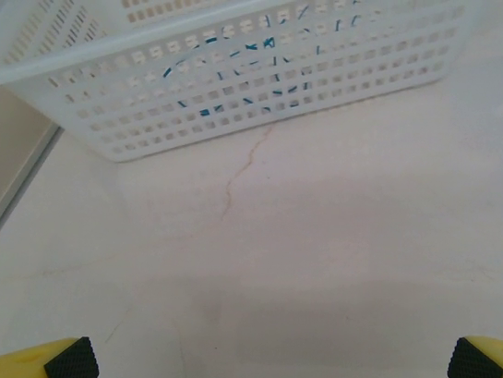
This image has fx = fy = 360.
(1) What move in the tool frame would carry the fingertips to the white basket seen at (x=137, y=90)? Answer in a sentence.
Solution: It's 8.0 cm to the left, 4.9 cm up and 16.1 cm forward in the gripper's frame.
